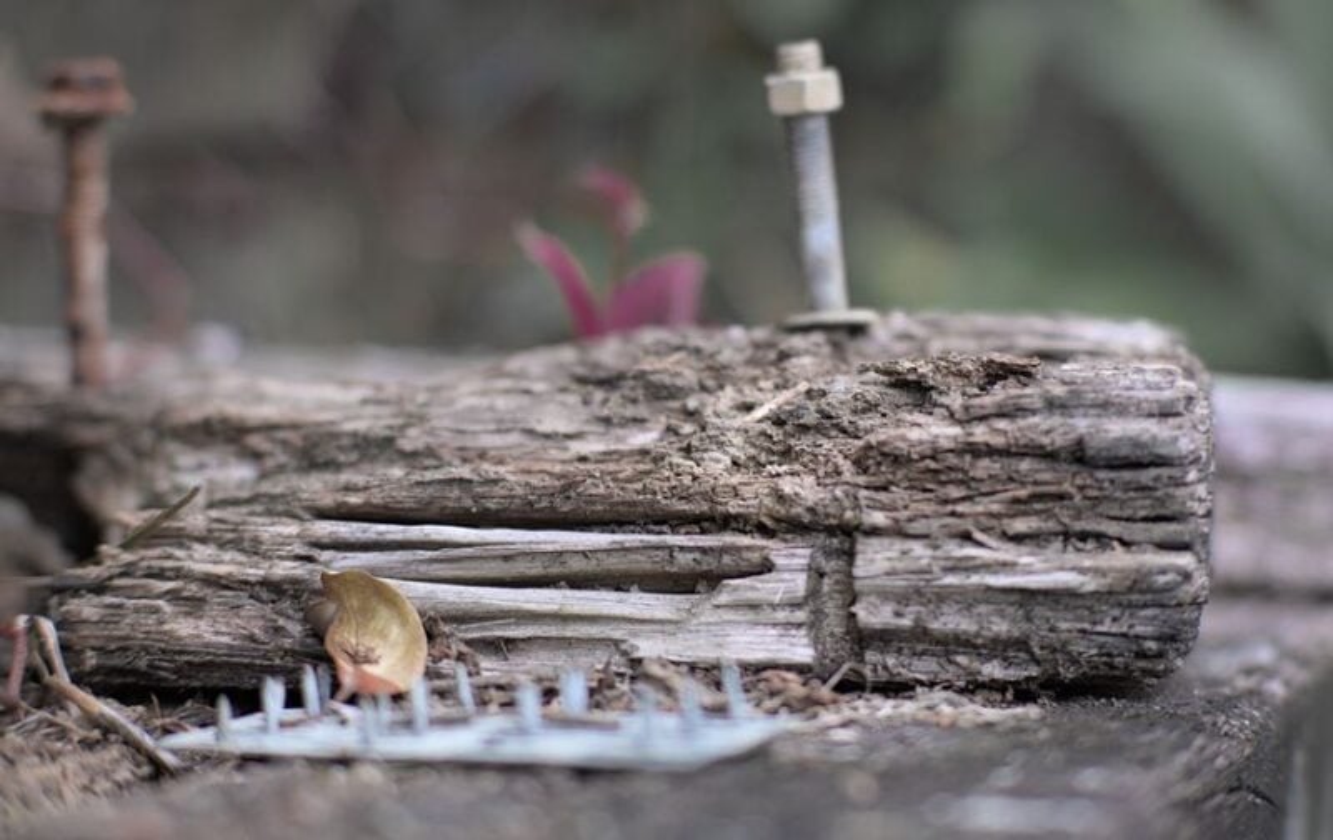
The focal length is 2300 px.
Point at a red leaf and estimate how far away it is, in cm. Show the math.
Pixel: (564, 277)
Opposite edges: (525, 222), (602, 334)
Span in pixels = √((602 - 525)² + (334 - 222)²) = 136 px
True span ≈ 3.6 cm
Distance from the camera = focal length × true span / span in pixels = 2300 × 3.6 / 136 = 60.9 cm
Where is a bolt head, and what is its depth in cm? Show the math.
Pixel: (84, 92)
Opposite edges: (39, 100), (124, 84)
Span in pixels = √((124 - 39)² + (100 - 84)²) = 86 px
True span ≈ 2.2 cm
Distance from the camera = focal length × true span / span in pixels = 2300 × 2.2 / 86 = 58.8 cm
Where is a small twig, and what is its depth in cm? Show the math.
Pixel: (92, 702)
Opposite edges: (34, 627), (172, 774)
Span in pixels = √((172 - 34)² + (774 - 627)²) = 202 px
True span ≈ 4.2 cm
Distance from the camera = focal length × true span / span in pixels = 2300 × 4.2 / 202 = 47.8 cm
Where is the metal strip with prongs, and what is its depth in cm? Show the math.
Pixel: (492, 729)
Opposite edges: (162, 739), (782, 729)
Span in pixels = √((782 - 162)² + (739 - 729)²) = 620 px
True span ≈ 11.7 cm
Distance from the camera = focal length × true span / span in pixels = 2300 × 11.7 / 620 = 43.4 cm
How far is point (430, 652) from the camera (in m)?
0.48
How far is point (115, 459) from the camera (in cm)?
57.7
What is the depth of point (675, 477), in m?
0.48
